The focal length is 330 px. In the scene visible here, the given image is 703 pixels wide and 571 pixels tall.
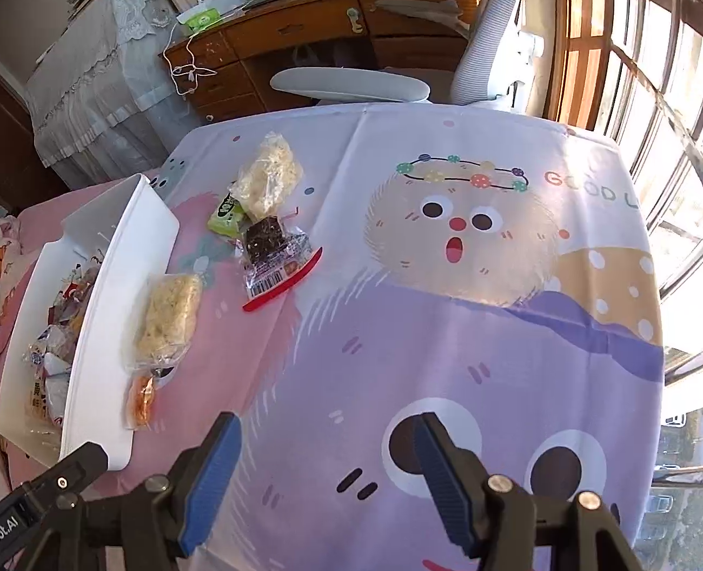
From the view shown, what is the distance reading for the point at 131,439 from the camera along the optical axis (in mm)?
238

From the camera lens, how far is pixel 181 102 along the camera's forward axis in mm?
1220

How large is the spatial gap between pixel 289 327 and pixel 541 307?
20.0cm

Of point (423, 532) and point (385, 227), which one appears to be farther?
point (385, 227)

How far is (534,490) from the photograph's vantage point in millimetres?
161

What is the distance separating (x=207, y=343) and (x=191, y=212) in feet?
0.63

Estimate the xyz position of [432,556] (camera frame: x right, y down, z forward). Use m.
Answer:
(0.057, 0.171, 0.155)

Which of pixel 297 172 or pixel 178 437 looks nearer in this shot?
pixel 178 437

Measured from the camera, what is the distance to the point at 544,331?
0.21 metres

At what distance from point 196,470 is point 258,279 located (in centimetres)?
23.2

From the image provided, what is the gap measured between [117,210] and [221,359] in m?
0.27

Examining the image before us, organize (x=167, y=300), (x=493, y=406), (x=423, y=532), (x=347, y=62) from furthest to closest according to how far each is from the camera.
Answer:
(x=347, y=62) → (x=167, y=300) → (x=493, y=406) → (x=423, y=532)

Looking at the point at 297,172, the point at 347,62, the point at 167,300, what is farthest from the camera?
the point at 347,62

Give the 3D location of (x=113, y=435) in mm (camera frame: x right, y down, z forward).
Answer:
(-213, 127, 217)

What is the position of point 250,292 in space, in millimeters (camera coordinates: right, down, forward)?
(-91, 5, 289)

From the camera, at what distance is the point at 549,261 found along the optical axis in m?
0.24

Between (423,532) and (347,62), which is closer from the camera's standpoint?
(423,532)

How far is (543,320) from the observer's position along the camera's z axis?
0.22 m

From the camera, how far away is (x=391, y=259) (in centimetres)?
27.1

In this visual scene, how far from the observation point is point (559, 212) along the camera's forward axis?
25.6cm

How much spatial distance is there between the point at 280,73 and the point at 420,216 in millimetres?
352

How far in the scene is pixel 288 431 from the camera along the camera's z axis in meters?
0.22

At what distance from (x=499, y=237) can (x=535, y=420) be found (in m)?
0.15
